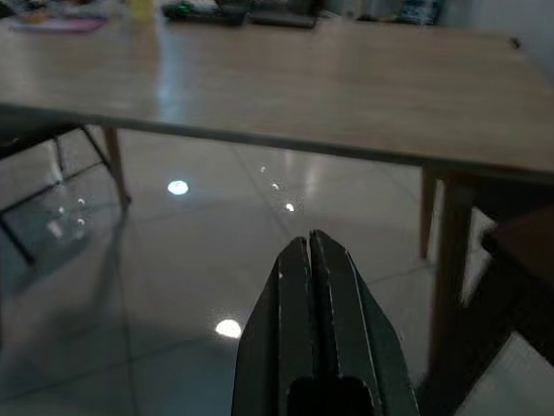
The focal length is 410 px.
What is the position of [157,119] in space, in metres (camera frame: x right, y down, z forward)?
(-0.130, -0.097, 0.450)

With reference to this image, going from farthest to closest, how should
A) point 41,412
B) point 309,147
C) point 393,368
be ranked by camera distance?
1. point 41,412
2. point 309,147
3. point 393,368

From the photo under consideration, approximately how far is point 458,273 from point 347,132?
32.7 centimetres

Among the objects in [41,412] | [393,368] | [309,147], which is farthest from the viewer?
[41,412]

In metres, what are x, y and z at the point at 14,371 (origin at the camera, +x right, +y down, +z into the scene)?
(-0.551, 0.342, 0.878)

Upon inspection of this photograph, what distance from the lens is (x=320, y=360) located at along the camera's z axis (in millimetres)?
73

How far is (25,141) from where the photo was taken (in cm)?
100.9

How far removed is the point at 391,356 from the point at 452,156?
0.361 meters

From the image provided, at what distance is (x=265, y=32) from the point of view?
779 millimetres

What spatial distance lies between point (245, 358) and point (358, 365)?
22 millimetres

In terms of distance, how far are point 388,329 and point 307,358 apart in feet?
0.054

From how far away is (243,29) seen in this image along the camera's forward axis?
2.610 ft

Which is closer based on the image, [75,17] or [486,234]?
[486,234]

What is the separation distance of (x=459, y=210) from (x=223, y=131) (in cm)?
33.9

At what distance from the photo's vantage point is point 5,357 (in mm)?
904

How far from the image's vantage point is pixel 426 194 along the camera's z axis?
1.033 metres

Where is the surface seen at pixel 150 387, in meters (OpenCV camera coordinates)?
(-0.258, 0.367, 0.858)

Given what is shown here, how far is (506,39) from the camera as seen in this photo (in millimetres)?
793

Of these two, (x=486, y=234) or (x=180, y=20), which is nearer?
(x=486, y=234)

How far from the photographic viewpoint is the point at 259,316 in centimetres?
8.6

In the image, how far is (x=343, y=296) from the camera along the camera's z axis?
0.081m

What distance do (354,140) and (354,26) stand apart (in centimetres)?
52.5

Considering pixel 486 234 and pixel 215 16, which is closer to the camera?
pixel 486 234
